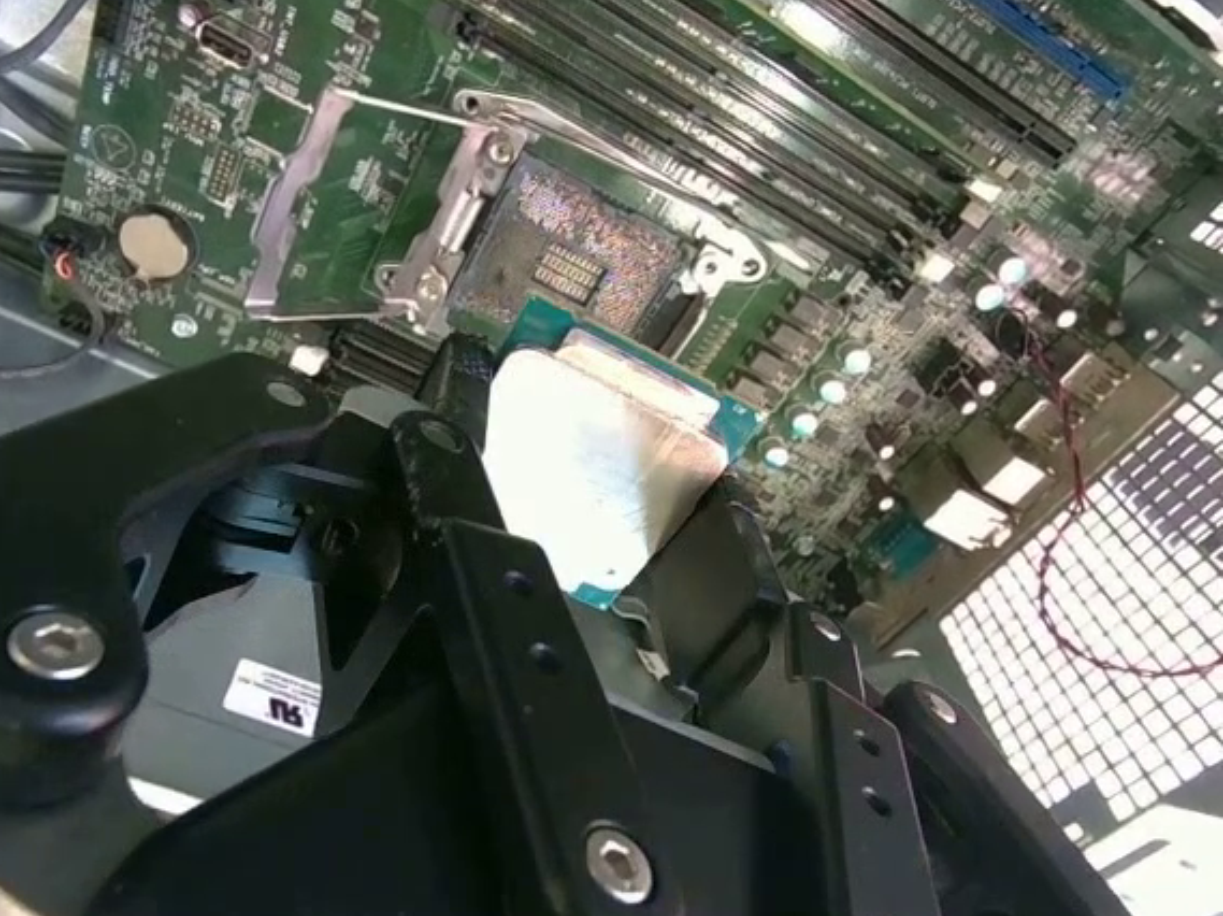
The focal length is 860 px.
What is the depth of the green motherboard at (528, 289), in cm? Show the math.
Physical size: about 31.9 cm
Edge pixels: (93, 289), (1131, 289)
Size in the image = 1131 - 93 = 1038 px
Distance from the camera = focal length * physical size / size in the image = 860 * 31.9 / 1038 = 26.4 cm
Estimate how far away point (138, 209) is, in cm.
24.7
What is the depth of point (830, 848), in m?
0.076
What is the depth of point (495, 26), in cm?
21.7
